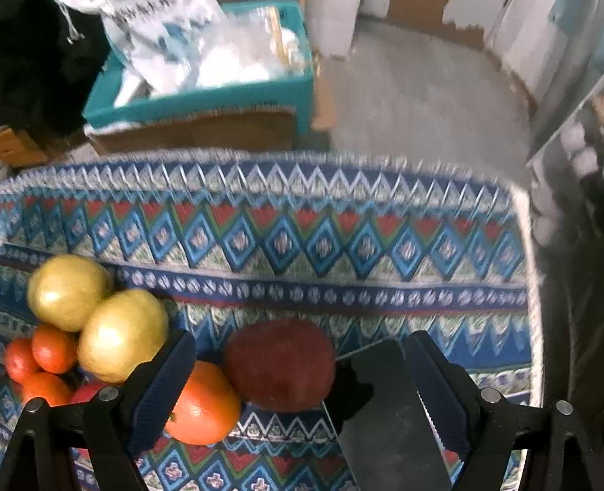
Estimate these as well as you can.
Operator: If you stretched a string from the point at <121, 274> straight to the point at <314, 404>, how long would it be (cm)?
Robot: Straight line: 20.2 centimetres.
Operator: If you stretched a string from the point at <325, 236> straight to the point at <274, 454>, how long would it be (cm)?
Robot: Straight line: 18.7 centimetres.
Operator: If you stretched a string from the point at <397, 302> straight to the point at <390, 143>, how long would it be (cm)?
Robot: Straight line: 66.4 centimetres.
